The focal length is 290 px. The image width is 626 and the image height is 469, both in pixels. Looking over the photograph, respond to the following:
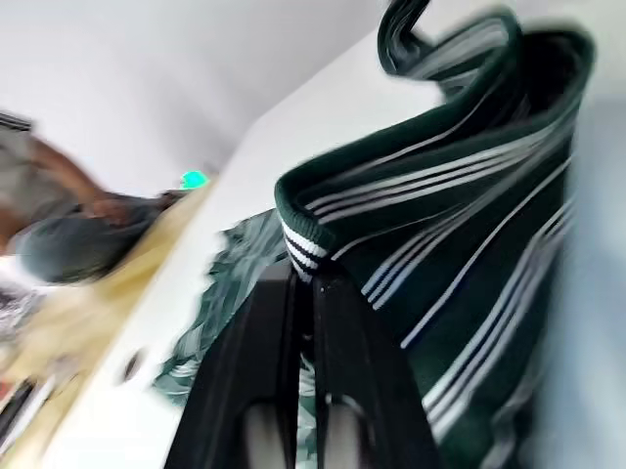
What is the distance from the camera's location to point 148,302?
481 millimetres

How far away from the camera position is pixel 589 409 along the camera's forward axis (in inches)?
4.36

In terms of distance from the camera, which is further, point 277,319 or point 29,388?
point 29,388

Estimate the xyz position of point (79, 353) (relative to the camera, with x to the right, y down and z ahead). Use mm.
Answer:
(-428, 189, 542)

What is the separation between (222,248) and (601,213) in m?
0.400

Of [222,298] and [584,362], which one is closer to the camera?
[584,362]

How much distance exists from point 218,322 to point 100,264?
2.442 feet

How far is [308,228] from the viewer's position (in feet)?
0.271

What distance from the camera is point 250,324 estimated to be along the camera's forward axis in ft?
0.212

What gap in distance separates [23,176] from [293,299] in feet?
4.100

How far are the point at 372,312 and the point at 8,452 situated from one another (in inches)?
28.46

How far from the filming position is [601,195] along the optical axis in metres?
0.152

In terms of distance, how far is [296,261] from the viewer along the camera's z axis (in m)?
0.081

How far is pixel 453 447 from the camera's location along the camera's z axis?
117 mm

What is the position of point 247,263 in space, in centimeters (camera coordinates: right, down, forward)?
(-7.3, 1.4, 32.6)

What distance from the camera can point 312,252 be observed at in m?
0.081

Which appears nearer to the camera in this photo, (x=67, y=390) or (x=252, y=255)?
(x=252, y=255)

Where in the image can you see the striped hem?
(391,215)
